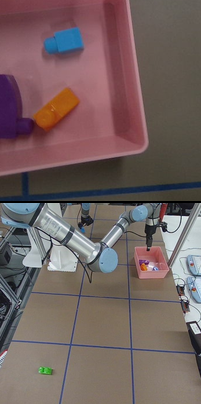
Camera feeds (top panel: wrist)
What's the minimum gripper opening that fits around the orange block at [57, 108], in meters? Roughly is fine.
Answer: 0.03 meters
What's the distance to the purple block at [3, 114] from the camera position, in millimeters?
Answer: 395 millimeters
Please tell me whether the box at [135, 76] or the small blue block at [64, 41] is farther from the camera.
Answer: The small blue block
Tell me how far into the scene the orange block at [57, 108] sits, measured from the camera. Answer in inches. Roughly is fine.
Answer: 16 inches
